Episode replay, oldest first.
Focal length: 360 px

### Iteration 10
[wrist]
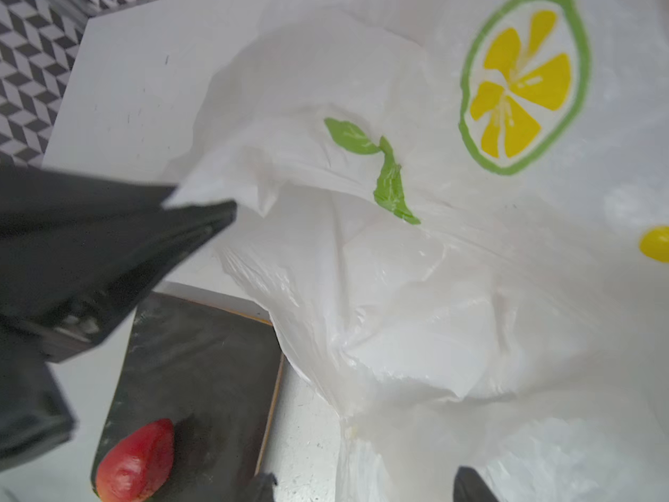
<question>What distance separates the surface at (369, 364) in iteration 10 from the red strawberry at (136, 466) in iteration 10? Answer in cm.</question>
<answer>21 cm</answer>

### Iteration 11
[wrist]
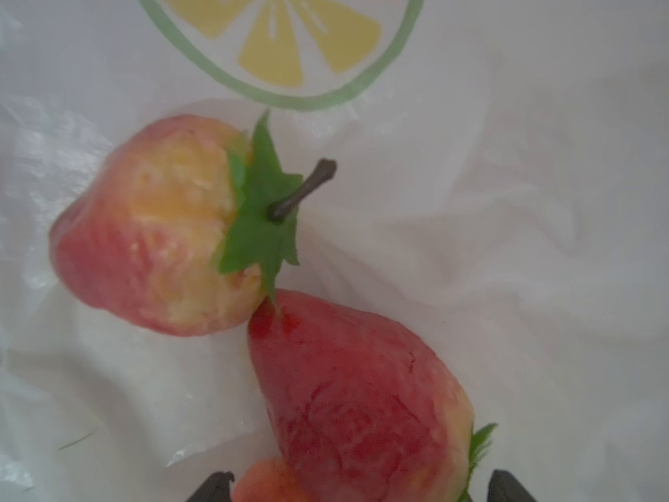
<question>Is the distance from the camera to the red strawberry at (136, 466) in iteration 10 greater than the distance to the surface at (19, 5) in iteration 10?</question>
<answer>no</answer>

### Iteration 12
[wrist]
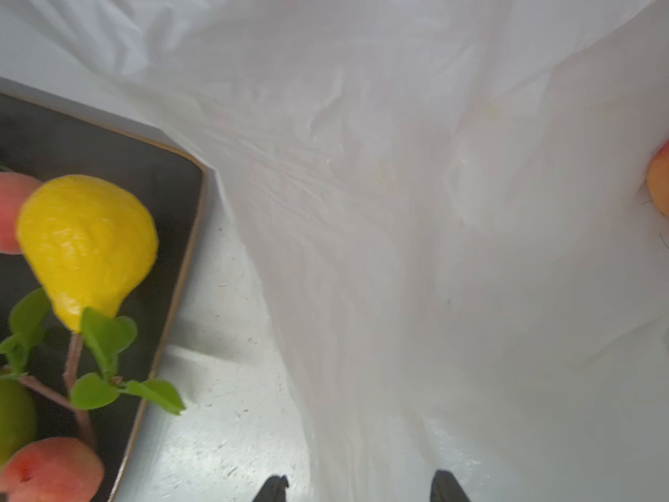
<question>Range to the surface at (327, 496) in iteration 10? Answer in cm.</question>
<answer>26 cm</answer>
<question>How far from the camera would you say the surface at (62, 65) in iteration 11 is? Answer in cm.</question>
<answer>13 cm</answer>
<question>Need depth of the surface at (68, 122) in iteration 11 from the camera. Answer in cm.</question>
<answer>13 cm</answer>
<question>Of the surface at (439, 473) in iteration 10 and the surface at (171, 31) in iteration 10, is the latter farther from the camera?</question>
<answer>yes</answer>
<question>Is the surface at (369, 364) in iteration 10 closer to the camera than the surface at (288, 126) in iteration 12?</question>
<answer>no</answer>
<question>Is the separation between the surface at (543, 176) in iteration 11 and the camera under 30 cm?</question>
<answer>yes</answer>
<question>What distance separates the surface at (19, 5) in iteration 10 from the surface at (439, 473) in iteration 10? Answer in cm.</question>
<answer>88 cm</answer>
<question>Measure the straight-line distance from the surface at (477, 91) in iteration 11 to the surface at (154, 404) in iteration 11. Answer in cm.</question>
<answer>18 cm</answer>
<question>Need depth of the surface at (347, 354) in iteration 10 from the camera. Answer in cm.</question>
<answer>27 cm</answer>
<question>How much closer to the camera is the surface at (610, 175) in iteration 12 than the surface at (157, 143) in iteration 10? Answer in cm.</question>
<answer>26 cm</answer>
